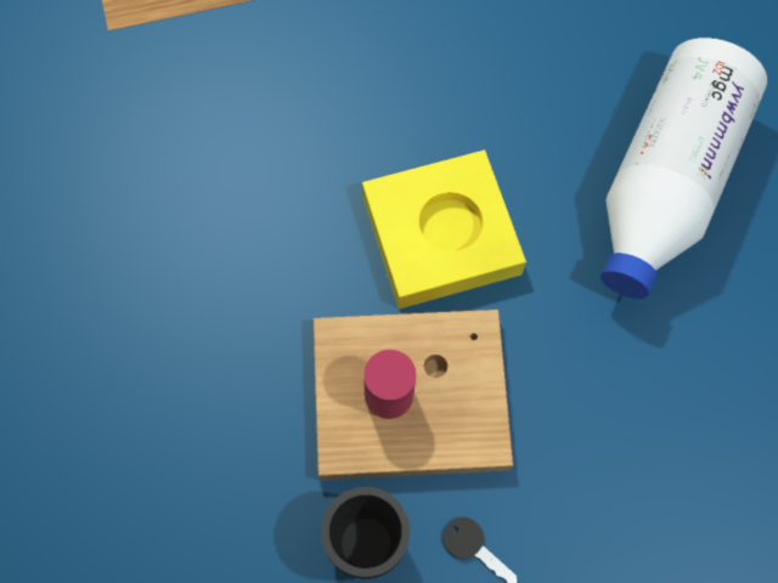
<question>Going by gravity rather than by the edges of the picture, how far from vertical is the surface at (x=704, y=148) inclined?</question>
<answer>73 deg</answer>
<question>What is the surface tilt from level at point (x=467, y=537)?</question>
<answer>0 deg</answer>
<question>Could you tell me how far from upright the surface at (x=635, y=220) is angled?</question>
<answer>50 deg</answer>
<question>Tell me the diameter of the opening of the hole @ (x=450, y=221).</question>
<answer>0.039 m</answer>
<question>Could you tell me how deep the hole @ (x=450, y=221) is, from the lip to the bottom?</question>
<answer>0.011 m</answer>
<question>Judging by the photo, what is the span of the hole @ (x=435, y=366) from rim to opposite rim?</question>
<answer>0.014 m</answer>
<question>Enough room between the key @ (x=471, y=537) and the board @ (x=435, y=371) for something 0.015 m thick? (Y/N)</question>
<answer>Y</answer>
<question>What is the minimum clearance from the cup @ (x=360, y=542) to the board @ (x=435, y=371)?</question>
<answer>0.017 m</answer>
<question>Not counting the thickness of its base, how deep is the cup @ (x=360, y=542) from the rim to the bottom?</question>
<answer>0.046 m</answer>
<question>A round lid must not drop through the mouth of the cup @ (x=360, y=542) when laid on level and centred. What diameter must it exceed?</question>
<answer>0.038 m</answer>
